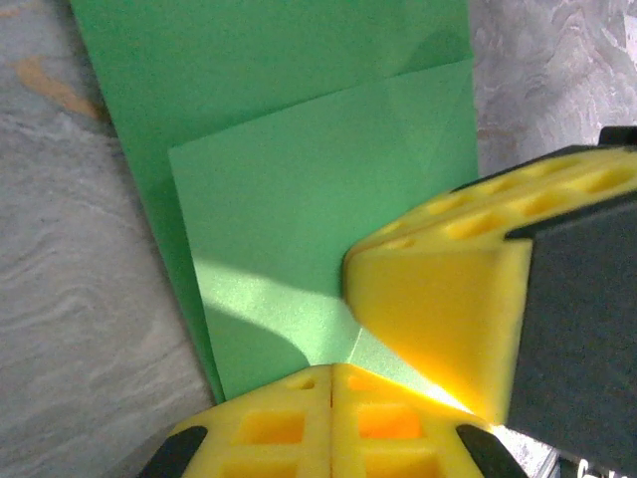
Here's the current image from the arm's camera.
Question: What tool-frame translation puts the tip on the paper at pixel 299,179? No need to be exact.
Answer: left by 6 millimetres, up by 48 millimetres, forward by 8 millimetres

